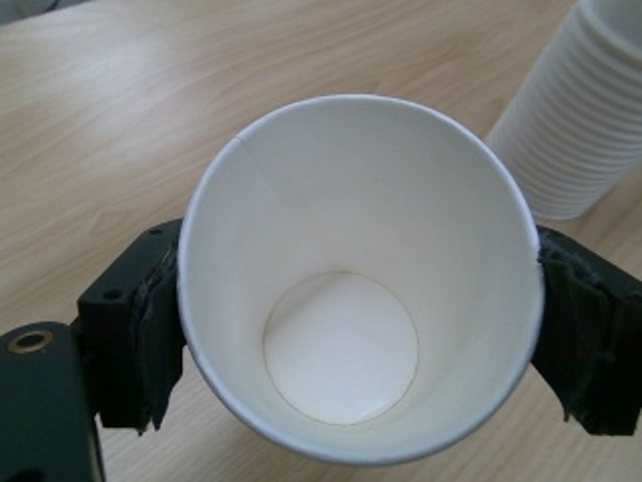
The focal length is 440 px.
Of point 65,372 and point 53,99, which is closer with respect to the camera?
point 65,372

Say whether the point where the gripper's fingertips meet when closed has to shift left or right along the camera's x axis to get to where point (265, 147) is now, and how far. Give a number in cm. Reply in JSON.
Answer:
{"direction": "left", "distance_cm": 1.7}

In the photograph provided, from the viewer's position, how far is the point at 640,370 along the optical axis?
2.87 inches

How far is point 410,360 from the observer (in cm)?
13.4

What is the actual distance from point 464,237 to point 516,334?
2.6 cm

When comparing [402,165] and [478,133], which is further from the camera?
[478,133]

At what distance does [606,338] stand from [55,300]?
0.206m

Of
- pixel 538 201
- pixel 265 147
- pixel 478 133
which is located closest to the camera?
pixel 265 147

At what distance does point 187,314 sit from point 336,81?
0.260 meters

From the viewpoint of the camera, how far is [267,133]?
93mm

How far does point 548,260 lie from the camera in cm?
8.4

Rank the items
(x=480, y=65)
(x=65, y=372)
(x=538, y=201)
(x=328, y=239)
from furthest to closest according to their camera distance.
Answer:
(x=480, y=65) → (x=538, y=201) → (x=328, y=239) → (x=65, y=372)

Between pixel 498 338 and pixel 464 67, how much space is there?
0.974ft

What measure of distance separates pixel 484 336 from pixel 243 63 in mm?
267

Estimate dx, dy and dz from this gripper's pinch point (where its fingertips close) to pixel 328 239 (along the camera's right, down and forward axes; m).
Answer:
(-0.003, -0.002, 0.027)

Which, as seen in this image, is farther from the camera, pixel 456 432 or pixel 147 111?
pixel 147 111

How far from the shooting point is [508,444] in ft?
0.617

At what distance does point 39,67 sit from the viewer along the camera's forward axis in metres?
0.271

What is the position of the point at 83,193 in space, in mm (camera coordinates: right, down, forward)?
(-126, -25, 225)

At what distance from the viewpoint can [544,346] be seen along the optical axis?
88mm

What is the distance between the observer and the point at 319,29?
13.21 inches

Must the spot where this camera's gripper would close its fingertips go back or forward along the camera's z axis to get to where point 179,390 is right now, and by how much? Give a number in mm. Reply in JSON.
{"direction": "forward", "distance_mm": 68}

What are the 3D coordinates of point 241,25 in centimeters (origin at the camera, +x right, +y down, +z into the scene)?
(-6.0, -16.3, 32.5)

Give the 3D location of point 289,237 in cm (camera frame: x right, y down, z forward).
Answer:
(-0.9, -0.1, 12.9)

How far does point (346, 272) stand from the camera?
157 mm

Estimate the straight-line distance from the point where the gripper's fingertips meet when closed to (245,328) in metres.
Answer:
0.035

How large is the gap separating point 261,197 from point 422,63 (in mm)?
272
